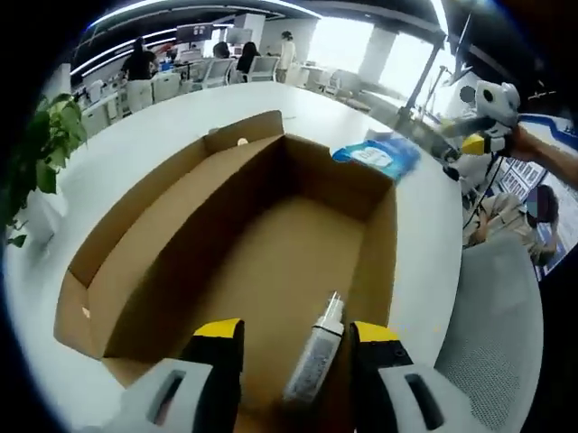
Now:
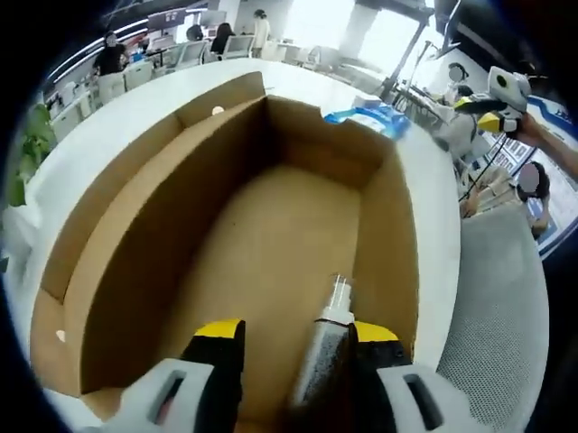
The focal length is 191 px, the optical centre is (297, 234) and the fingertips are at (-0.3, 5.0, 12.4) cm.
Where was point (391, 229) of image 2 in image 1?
[381, 257]
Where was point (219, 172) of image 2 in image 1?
[243, 200]
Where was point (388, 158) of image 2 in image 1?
[387, 194]
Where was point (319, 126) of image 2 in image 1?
[328, 164]
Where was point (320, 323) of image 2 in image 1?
[314, 329]
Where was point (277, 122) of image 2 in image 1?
[293, 158]
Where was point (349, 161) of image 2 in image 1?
[354, 196]
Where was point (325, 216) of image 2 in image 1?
[330, 243]
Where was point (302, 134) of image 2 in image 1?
[314, 171]
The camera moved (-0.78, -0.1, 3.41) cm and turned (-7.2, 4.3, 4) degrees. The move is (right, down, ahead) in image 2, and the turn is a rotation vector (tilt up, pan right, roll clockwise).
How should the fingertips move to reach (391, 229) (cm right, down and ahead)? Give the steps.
Match in image 1: (381, 257)
Lens distortion: small
Without the rotation = (381, 257) rotated by (7.2, -4.3, -4) degrees = (365, 227)
Parallax in x = 365 − 391 = -26 px
Pixels from centre = 365 − 297 = 68 px
Depth = (focal length × move right − pixels from centre × move ahead) ÷ parallax = (191 × (-0.78) − 68 × 3.41) ÷ (-26) = (-148.98 − 231.88) ÷ (-26) = -380.86 ÷ (-26) = 14.6 cm
Right of the camera ≈ 7.9 cm
Down from the camera ≈ -0.4 cm
Offset = (right, down, depth) − fingertips = (7.9, -0.4, 14.6) − (-0.3, 5.0, 12.4) = (8.2, -5.4, 2.2) cm
Would closing now pinch that exact spot? no
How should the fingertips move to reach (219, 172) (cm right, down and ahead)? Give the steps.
Match in image 1: (243, 200)
Lens distortion: small
Without the rotation = (243, 200) rotated by (7.2, -4.3, -4) degrees = (222, 178)
Parallax in y = 178 − 172 = 6 px, too small to triangulate
Depth ≈ 15.5 cm
Right of the camera ≈ -7.0 cm
Down from the camera ≈ -5.6 cm
Offset = (right, down, depth) − fingertips = (-7.0, -5.6, 15.5) − (-0.3, 5.0, 12.4) = (-6.7, -10.6, 3.1) cm
Would closing now pinch that exact spot? no
